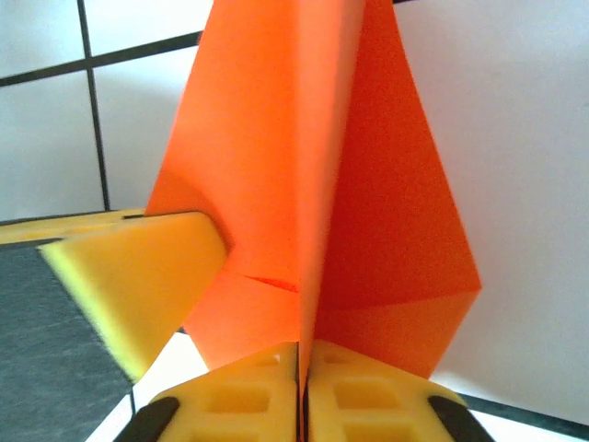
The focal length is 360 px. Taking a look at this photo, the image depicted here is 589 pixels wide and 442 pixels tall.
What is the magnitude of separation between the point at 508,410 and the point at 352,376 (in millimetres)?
49

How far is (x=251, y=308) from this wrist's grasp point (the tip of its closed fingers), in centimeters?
2.1

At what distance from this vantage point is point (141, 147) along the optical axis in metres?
0.131

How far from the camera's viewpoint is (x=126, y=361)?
0.253ft

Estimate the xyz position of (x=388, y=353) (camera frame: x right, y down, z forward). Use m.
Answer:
(0.024, 0.032, 0.092)

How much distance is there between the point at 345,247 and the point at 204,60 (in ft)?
0.188

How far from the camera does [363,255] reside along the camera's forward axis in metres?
0.089

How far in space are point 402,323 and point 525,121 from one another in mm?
53

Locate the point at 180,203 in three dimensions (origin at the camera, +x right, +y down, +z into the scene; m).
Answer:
(-0.031, -0.006, 0.099)

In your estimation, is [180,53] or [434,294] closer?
[434,294]

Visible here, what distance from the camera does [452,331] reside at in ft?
0.297

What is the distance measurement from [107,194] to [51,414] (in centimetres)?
9.0

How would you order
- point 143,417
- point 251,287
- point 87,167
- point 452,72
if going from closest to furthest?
point 143,417 < point 452,72 < point 251,287 < point 87,167

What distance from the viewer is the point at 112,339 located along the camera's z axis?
7.6cm

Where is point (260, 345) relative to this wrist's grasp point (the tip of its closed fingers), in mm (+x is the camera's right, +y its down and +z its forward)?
(-12, 1, 15)

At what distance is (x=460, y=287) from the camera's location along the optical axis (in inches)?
3.44

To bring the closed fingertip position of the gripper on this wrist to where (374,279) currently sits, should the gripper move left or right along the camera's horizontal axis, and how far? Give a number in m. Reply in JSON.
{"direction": "right", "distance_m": 0.018}

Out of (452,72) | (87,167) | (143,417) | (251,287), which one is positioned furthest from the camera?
(87,167)

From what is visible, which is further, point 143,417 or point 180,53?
point 180,53

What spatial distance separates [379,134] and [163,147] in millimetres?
78

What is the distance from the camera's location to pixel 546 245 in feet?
0.261

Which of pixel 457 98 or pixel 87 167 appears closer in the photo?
pixel 457 98

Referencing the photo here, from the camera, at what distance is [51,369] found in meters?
0.074

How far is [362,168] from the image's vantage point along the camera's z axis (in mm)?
86

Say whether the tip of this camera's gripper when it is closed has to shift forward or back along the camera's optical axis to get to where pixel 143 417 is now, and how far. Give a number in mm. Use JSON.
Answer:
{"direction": "back", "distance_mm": 34}

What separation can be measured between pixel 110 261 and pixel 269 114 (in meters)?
0.049

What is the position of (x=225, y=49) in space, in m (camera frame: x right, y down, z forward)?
(-0.017, -0.042, 0.087)
